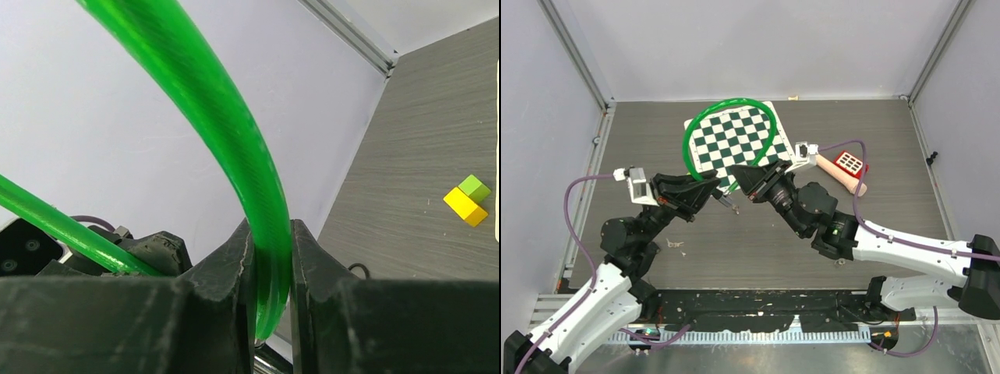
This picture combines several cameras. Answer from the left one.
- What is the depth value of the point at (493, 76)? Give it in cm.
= 50.2
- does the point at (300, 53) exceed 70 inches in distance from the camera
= No
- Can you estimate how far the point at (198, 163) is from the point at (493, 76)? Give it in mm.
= 547
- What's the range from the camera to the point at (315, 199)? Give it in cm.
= 79.8
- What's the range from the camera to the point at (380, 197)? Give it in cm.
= 60.4
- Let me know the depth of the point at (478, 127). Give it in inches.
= 18.9
